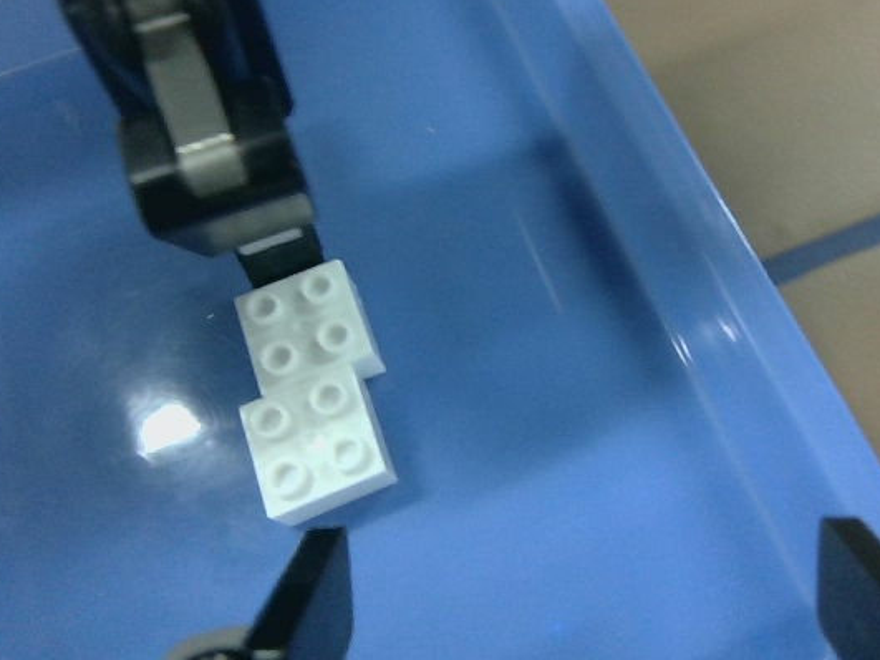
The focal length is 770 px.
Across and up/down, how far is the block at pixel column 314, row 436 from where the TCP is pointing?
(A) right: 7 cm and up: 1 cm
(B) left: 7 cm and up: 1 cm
B
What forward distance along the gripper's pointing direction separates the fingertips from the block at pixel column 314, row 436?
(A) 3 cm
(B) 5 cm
B
